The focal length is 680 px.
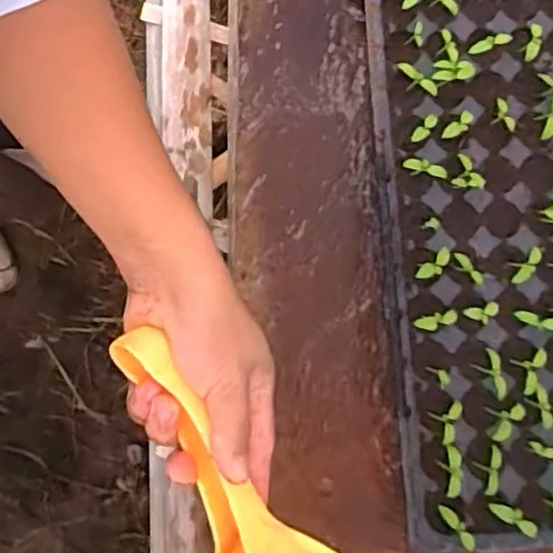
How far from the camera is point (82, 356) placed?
145.1cm

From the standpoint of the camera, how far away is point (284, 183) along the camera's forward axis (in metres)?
0.62

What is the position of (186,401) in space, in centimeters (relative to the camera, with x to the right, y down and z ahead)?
(-5.6, 6.9, 42.4)

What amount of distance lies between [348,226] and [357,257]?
0.03 metres

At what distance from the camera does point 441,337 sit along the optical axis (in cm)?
62.4

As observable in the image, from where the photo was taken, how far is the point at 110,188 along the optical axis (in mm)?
388

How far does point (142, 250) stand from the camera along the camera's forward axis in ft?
1.33

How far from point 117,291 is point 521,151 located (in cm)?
97.9

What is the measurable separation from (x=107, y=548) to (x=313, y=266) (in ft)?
3.46

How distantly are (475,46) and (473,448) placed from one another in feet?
1.09

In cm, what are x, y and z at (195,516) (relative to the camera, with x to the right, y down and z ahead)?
(-7.2, 18.7, 61.2)

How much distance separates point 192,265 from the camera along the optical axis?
0.41 metres

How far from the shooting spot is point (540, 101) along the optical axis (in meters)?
0.63

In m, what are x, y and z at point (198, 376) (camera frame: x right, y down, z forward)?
(-0.049, 0.055, 0.421)

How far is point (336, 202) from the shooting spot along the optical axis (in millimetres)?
634

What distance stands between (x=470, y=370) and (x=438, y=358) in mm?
27

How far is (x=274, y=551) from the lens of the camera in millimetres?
446
